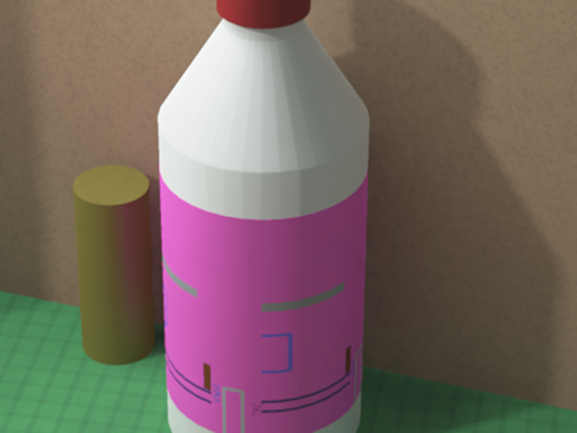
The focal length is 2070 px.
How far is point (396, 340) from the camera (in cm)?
75.8
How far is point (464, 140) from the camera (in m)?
0.704
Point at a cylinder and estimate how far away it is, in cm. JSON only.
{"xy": [114, 263], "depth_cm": 74.5}
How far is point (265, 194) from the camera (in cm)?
65.5
